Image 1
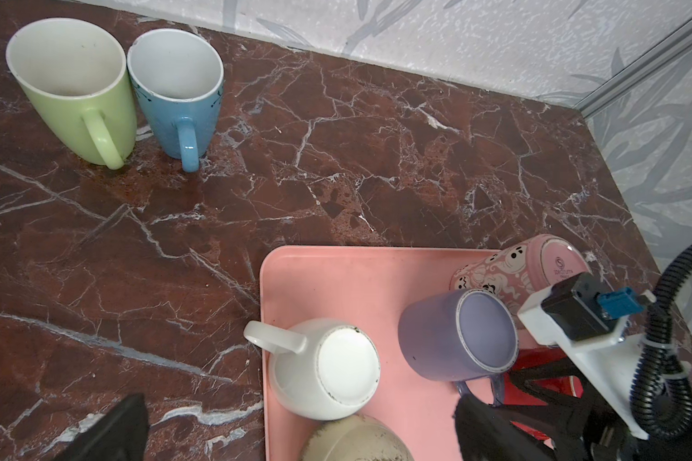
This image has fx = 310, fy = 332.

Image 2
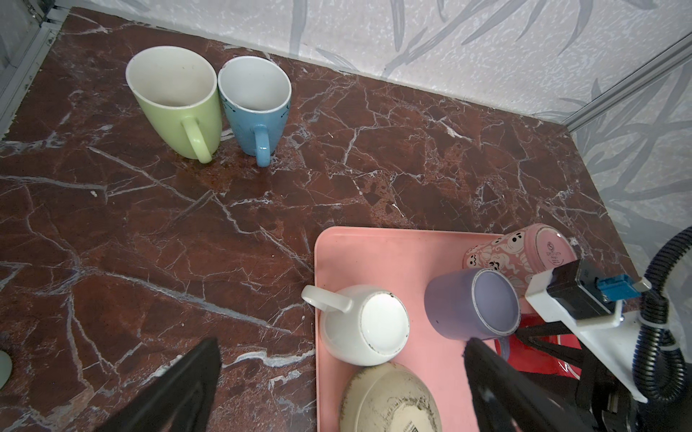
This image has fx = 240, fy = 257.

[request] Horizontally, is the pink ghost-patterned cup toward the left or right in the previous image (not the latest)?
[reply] right
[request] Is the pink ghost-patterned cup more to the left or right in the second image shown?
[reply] right
